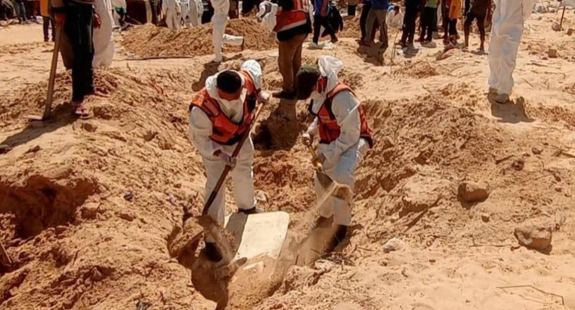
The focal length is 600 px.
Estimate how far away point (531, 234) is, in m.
3.924
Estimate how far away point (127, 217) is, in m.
4.578
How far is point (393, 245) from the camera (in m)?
4.160
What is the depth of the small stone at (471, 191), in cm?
464.5
